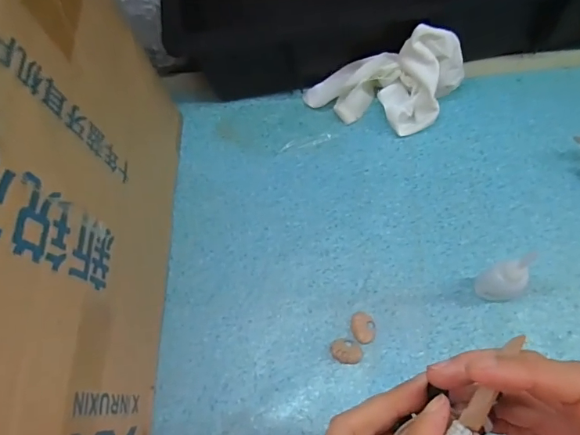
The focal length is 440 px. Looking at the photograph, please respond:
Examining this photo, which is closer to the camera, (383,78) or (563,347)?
(563,347)

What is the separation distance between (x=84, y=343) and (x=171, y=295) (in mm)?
125

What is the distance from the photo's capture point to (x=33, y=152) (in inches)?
9.12

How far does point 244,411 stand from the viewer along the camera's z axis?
0.34 m

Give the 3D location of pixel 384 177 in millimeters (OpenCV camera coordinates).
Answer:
(89, -37, 399)

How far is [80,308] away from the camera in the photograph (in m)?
0.26

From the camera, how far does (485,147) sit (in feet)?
1.29

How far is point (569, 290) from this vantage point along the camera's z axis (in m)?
0.34

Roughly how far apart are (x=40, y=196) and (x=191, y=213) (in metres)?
0.18

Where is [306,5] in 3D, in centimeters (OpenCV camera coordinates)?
(2.5, -28.2, 58.9)

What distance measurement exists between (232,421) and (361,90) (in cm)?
30.7

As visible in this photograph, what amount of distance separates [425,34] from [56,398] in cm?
36.2

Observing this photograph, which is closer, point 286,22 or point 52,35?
point 52,35

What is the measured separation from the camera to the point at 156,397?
359 millimetres

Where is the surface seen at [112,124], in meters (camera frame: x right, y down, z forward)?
(-0.116, -0.062, 0.314)

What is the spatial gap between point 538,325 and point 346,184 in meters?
0.20

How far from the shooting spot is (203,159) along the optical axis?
433mm

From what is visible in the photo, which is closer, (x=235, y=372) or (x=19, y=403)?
(x=19, y=403)

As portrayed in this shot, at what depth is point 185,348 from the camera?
0.37m

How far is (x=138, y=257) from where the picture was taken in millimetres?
346

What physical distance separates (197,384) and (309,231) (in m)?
0.15

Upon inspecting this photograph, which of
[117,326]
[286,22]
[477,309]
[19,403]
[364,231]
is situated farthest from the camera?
[286,22]

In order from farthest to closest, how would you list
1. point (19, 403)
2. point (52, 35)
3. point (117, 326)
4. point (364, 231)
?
point (364, 231) → point (117, 326) → point (52, 35) → point (19, 403)
